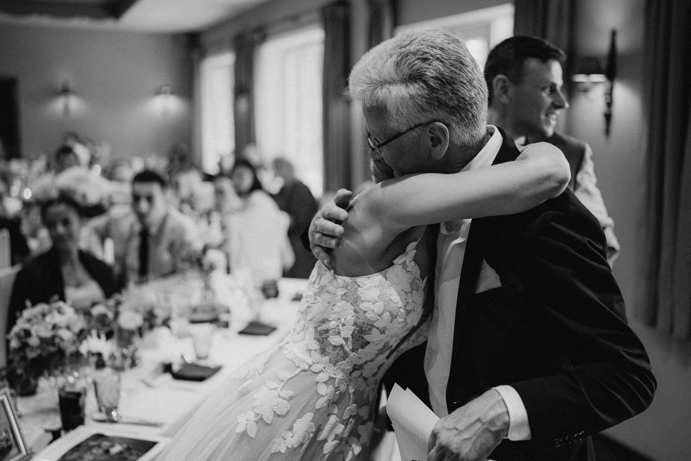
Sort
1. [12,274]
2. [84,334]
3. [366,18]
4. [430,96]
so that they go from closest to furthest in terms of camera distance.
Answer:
[430,96], [84,334], [12,274], [366,18]

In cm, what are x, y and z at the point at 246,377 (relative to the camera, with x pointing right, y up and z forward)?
(-23, -34, 137)

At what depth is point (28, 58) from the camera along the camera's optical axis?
36.8ft

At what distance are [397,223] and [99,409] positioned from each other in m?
1.25

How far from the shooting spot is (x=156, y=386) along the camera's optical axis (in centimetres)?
206

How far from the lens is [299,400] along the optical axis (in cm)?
129

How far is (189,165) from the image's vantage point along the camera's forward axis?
8609 mm

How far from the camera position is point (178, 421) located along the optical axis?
5.77 feet

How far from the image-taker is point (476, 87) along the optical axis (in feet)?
3.65

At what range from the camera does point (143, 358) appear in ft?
7.61

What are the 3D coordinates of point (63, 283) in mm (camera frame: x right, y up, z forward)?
(-1423, -270, 2969)

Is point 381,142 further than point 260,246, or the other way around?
point 260,246

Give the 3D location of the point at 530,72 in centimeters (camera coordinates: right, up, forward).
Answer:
(71, 60, 225)

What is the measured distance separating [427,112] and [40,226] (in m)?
4.91

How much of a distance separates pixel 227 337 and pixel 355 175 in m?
4.69

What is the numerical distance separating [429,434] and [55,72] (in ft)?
40.8

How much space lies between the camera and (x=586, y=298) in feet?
3.36

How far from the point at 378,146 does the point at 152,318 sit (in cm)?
156

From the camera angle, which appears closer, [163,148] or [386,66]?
[386,66]

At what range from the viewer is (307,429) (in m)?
1.27

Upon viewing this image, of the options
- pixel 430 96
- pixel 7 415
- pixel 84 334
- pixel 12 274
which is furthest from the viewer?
pixel 12 274

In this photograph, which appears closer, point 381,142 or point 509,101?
point 381,142

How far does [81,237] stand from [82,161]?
3956 mm
